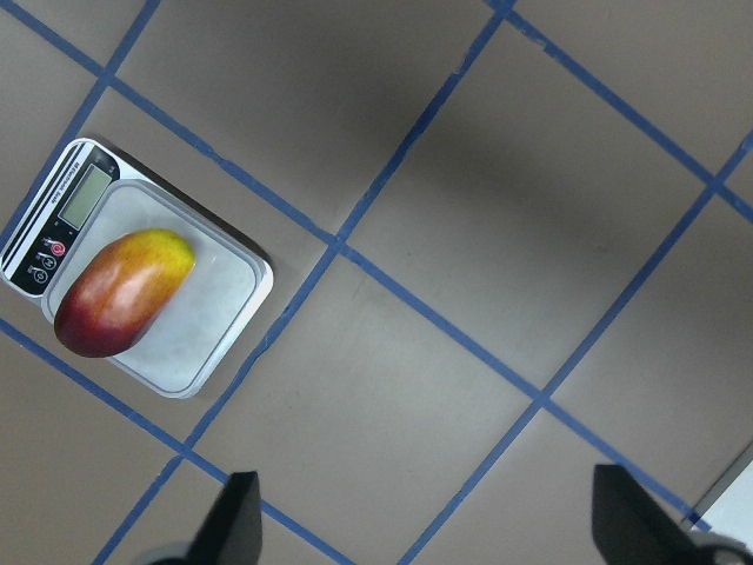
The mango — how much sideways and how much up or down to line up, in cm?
20.9 centimetres to the left, 1.9 centimetres up
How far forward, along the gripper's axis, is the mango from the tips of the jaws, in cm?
24.4 centimetres
